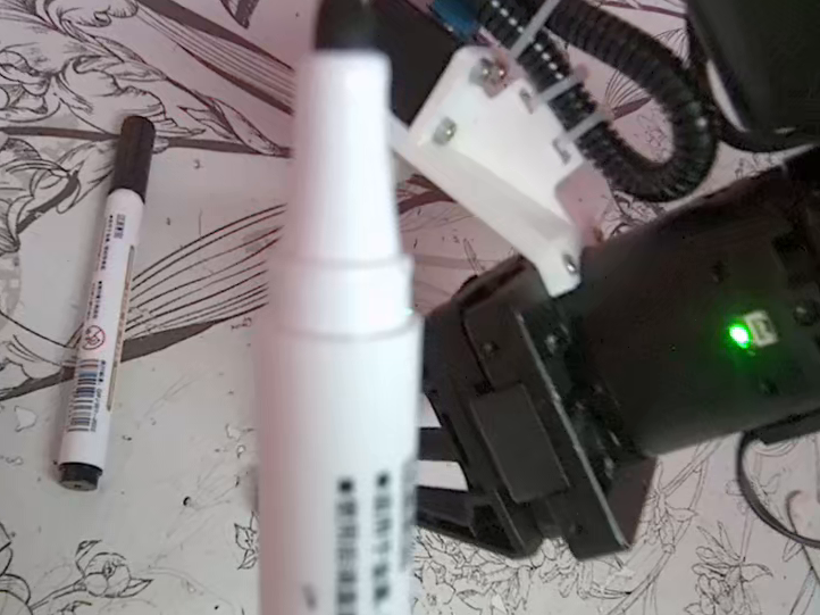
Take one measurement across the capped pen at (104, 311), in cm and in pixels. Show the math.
Actual span: about 13.7 cm
Opposite edges: (75, 489), (138, 117)
Span in pixels = sqrt((138 - 75)^2 + (489 - 117)^2) = 377 px
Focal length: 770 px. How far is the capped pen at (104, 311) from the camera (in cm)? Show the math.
Depth = focal length * actual span / span in pixels = 770 * 13.7 / 377 = 28.0 cm
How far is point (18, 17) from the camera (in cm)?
30.8
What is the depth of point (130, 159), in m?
0.29
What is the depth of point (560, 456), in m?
0.18
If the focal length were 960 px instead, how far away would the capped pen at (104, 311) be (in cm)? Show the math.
Depth = focal length * actual span / span in pixels = 960 * 13.7 / 377 = 34.9 cm
